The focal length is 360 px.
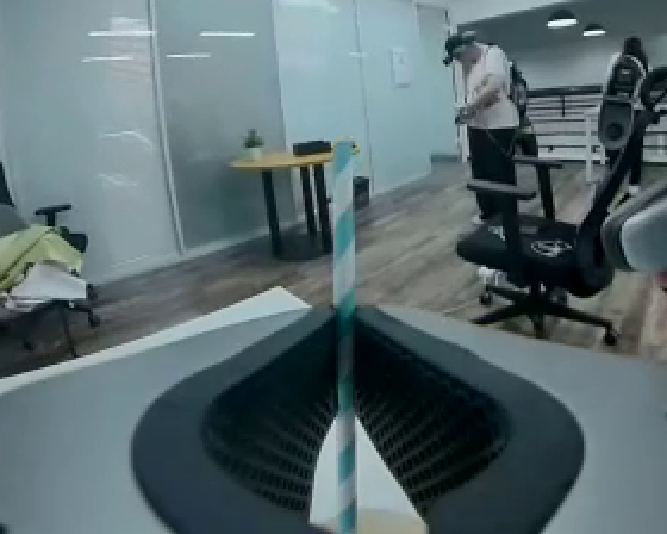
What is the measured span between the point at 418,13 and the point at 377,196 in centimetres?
232.6

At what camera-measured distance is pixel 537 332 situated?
144.0 centimetres

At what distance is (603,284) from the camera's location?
43.94 inches

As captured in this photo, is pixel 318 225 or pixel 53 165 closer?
pixel 53 165

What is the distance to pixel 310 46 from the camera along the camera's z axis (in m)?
2.740

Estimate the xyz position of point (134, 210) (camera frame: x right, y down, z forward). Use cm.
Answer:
(-136.7, -31.3, 230.8)

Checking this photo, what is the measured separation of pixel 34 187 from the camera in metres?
1.853

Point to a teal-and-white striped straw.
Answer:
[344,368]

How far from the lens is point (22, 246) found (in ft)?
4.158

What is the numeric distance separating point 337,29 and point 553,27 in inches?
163.63

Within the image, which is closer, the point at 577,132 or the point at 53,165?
the point at 53,165

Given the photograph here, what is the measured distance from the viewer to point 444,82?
4.074m

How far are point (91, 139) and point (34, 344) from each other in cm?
127.3

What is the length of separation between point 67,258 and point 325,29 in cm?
277.2

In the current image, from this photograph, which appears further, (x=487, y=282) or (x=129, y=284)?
(x=129, y=284)

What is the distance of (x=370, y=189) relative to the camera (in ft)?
11.895

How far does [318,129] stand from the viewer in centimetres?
304.4

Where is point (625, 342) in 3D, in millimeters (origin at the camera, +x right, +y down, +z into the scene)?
(1169, 393, 1313)
